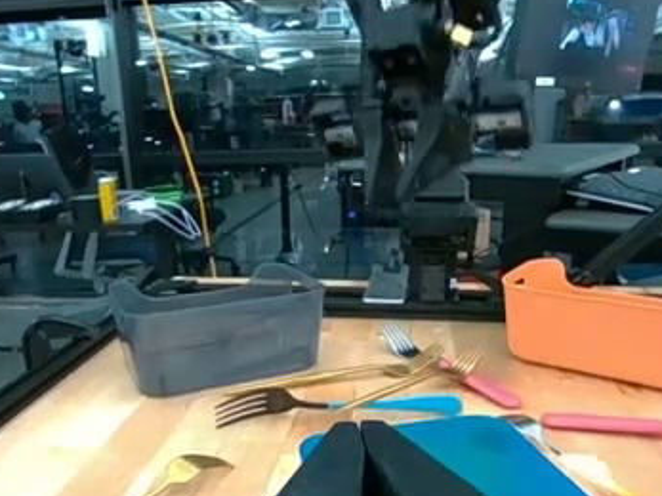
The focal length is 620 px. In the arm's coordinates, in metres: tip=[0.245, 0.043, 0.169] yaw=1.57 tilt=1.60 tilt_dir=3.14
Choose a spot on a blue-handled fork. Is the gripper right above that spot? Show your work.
Blue-handled fork: pixel (264, 401)
Going straight down, the gripper lands: below the picture
Offset right in the picture ≈ -0.040 m
Offset up in the picture ≈ 0.387 m
Picture right, in the arm's axes = (cos(yaw), sin(yaw)) = (cos(1.57), sin(1.57)) = (0.001, 1.000)
Picture up, in the arm's axes = (-sin(yaw), cos(yaw)) = (-1.000, 0.001)
Move = offset right * picture right + offset up * picture up = -0.040 * (0.001, 1.000) + 0.387 * (-1.000, 0.001) = (-0.387, -0.040) m
New position = tip + move = (0.245, 0.043) + (-0.387, -0.040) = (-0.142, 0.003) m
Distance to move = sqrt((-0.387)^2 + (-0.040)^2) = 0.389 m
Lined up (within 0.02 m)? 0.389 >= 0.02, so no
